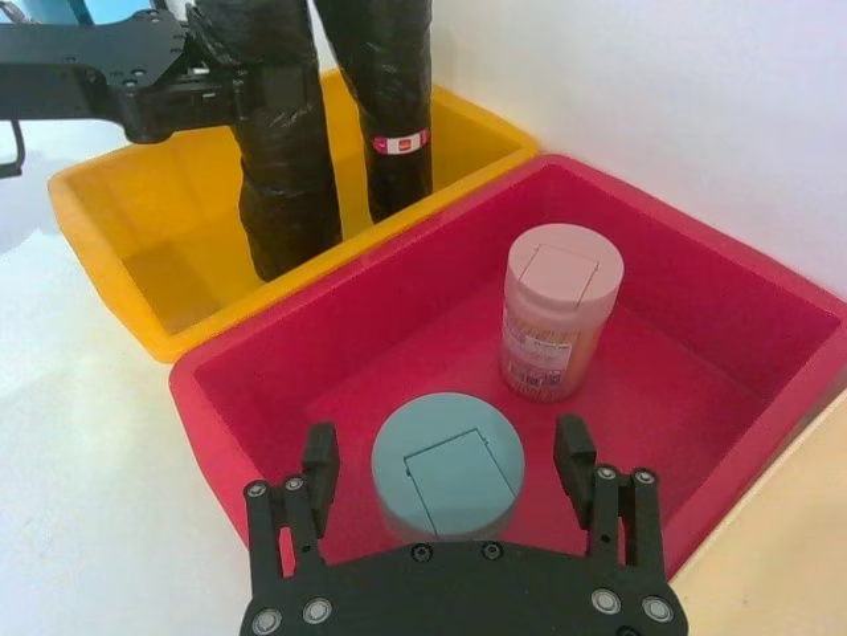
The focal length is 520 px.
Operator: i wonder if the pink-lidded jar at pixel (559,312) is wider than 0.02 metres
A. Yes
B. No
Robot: A. Yes
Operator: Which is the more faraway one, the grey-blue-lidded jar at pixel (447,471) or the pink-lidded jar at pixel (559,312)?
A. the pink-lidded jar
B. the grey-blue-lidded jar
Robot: A. the pink-lidded jar
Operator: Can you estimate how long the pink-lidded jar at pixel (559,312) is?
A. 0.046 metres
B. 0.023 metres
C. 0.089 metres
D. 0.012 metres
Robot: C. 0.089 metres
